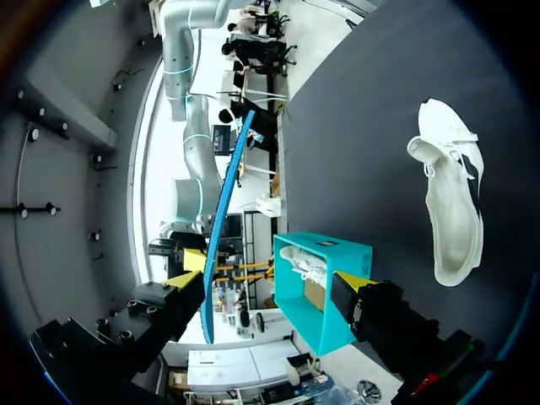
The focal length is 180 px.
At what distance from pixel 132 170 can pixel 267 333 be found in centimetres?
364.5

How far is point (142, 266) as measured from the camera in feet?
7.627

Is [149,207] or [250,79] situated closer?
[149,207]

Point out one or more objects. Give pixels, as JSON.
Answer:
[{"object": "insole", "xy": [456, 240]}]

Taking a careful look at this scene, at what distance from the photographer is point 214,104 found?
3016 millimetres

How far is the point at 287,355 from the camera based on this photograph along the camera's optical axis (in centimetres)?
218.9

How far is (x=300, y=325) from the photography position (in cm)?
49.3

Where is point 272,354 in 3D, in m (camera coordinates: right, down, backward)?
(0.064, 2.474, -2.226)

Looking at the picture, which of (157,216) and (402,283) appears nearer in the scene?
(402,283)

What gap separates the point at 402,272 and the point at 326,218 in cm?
32.2

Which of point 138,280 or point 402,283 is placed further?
point 138,280

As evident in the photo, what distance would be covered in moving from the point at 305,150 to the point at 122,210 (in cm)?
303.8

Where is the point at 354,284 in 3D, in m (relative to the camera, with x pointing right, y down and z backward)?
(0.046, 0.041, -0.080)

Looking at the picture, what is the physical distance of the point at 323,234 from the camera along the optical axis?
0.597m

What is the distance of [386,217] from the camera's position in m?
0.341

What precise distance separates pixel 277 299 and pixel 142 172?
9.672 ft

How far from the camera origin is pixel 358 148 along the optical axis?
1.366 ft

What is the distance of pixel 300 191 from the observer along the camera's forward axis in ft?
2.494
